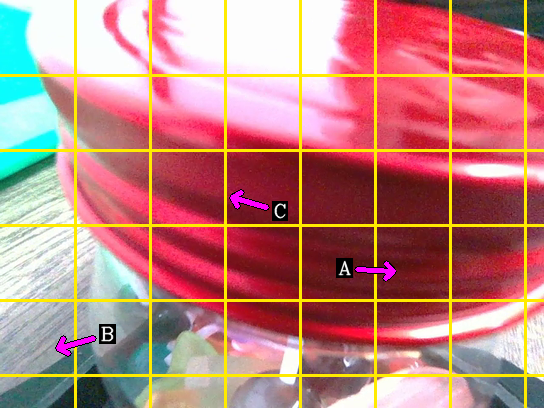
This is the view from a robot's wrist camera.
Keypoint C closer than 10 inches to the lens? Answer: yes
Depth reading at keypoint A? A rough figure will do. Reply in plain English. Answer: In this image, the depth of keypoint A is roughly 5 inches.
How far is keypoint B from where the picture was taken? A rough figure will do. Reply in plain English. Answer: Along the camera's viewing axis, keypoint B is 5 inches out.
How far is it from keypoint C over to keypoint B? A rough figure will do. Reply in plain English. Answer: Measured in 3D, the distance from keypoint C to keypoint B is 4 inches.
